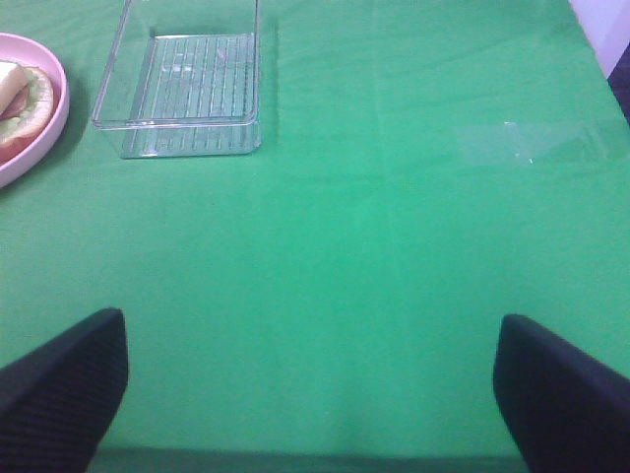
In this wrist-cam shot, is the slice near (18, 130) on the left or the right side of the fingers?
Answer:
Left
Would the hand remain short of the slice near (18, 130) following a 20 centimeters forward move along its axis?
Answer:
Yep
